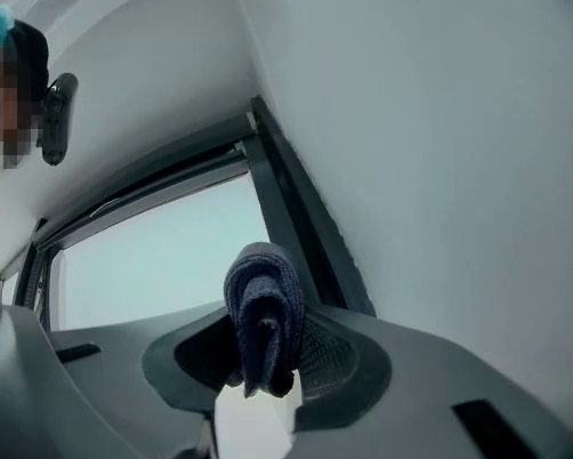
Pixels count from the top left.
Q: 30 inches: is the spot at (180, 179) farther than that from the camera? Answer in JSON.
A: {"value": false}
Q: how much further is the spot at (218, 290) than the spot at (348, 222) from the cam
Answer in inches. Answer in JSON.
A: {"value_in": 6.6}
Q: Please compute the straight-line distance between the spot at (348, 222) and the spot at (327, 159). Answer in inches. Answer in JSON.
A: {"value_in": 2.1}
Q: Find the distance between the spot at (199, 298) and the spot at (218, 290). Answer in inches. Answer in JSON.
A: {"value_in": 1.7}
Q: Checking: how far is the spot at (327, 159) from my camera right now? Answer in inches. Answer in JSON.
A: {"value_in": 5.1}
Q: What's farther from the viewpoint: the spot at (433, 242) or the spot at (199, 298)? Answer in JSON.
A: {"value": "spot at (199, 298)"}
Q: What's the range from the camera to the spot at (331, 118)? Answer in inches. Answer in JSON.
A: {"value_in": 3.7}
